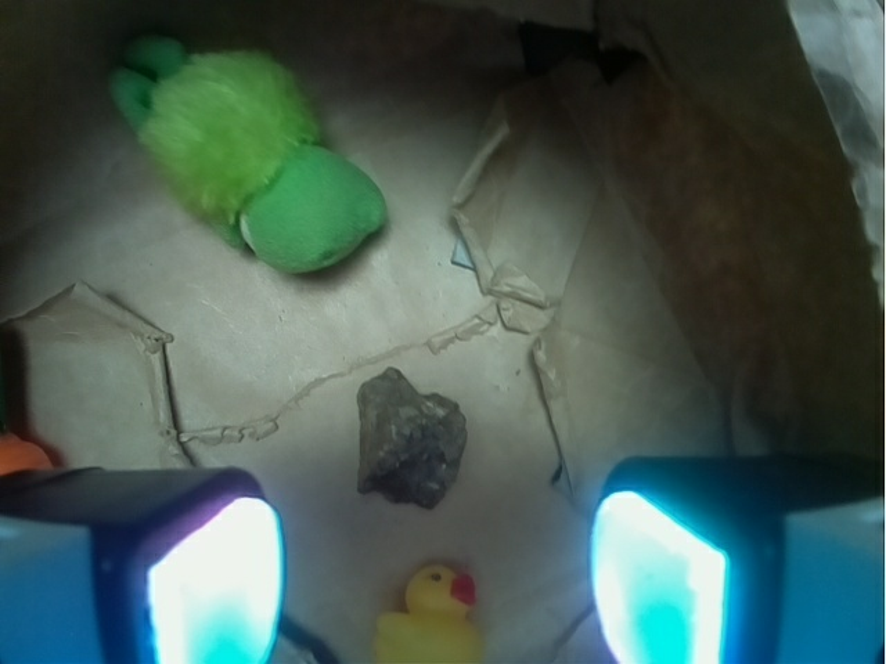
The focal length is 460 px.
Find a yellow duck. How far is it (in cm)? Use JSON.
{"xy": [435, 632], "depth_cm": 12.2}
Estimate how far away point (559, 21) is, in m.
0.092
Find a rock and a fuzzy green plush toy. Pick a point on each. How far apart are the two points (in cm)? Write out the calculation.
Rock: at (413, 435), depth ~ 12.0 cm
Fuzzy green plush toy: at (226, 123), depth ~ 10.3 cm
Offset in the image plane ~ 8.6 cm
Depth offset = 12.0 - 10.3 = 1.7 cm
Total distance = sqrt(offset in the image plane**2 + depth offset**2) = sqrt(8.6**2 + 1.7**2) = 8.8 cm
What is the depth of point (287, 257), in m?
0.115
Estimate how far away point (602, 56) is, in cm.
12.1
